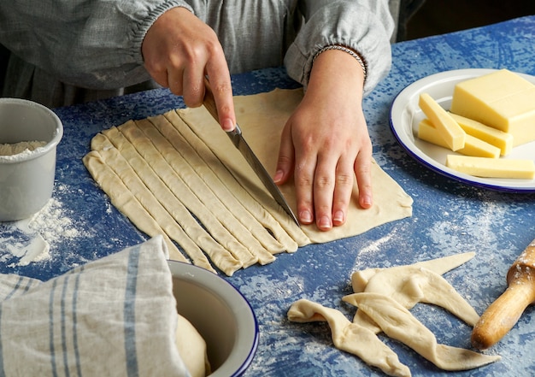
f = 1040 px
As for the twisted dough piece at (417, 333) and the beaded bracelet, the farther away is the beaded bracelet.
